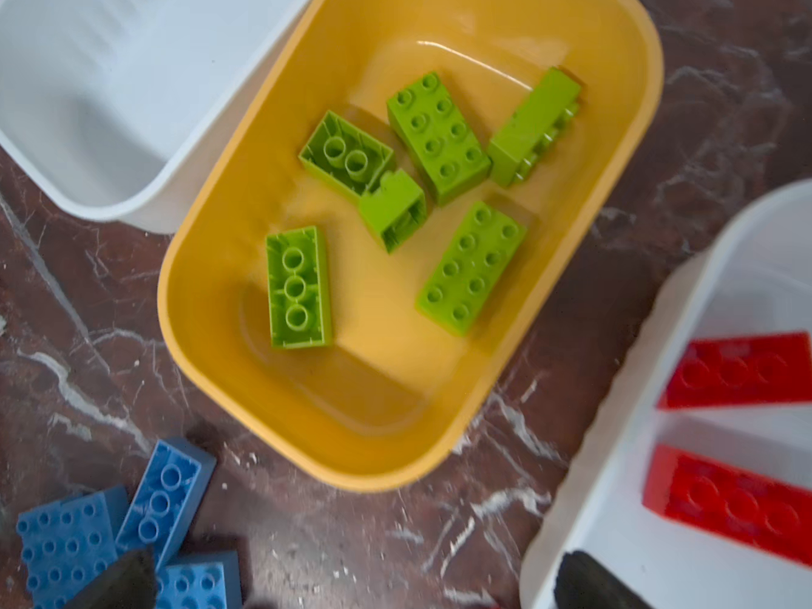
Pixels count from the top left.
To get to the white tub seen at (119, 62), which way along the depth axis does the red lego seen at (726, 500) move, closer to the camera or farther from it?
farther
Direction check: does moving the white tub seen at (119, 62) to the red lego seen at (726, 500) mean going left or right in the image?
right
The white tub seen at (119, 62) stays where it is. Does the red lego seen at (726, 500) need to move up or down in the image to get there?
up
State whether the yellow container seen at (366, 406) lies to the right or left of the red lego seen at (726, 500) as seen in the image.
left
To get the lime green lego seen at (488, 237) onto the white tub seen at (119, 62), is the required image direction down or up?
up
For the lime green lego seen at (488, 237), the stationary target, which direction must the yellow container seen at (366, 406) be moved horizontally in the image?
right
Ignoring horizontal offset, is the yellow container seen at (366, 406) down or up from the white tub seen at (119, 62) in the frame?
down
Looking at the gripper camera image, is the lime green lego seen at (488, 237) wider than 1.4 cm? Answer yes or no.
yes
